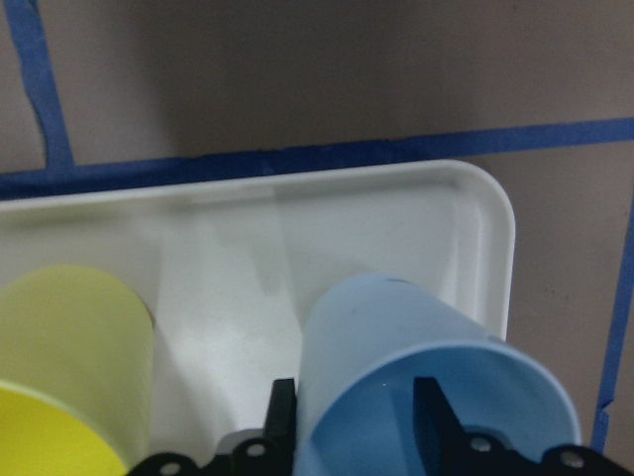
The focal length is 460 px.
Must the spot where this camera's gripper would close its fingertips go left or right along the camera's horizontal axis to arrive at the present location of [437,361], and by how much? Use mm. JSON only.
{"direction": "right", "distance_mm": 33}

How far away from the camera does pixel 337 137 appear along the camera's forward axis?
0.581ft

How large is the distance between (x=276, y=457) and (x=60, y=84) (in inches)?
5.36

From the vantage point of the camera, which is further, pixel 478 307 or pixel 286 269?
pixel 478 307

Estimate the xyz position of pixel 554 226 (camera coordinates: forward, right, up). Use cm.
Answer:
(21.0, 10.7, 0.6)

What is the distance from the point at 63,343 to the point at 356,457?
10.2 cm

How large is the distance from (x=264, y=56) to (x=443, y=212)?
9.3 cm

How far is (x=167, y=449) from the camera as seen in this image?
20.5cm

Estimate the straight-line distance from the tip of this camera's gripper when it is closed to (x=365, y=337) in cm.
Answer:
3.3

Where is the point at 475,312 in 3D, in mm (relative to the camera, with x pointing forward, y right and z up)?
(211, 71, -33)

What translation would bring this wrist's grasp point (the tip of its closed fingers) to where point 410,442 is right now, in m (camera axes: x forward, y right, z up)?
(0.003, 0.020, -0.015)

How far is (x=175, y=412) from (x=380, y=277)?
106 millimetres

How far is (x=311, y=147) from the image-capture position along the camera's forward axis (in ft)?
0.579

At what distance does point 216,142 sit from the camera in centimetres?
16.9

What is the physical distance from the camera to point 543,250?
213 mm

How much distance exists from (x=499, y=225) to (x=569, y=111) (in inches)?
2.22

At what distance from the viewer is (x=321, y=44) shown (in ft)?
0.541

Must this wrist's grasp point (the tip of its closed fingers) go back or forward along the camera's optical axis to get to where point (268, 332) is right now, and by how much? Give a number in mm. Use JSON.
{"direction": "forward", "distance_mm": 36}

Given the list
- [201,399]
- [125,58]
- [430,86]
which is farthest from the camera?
[201,399]

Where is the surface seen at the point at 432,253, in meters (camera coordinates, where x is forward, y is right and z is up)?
(0.197, 0.048, -0.006)

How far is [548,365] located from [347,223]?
138 millimetres

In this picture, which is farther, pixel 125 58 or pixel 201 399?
pixel 201 399

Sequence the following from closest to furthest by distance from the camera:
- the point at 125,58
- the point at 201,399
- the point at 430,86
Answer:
the point at 125,58 → the point at 430,86 → the point at 201,399

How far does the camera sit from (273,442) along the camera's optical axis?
4.50 inches

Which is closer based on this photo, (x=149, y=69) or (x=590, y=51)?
(x=149, y=69)

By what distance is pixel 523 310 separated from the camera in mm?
222

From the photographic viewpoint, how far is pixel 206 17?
155mm
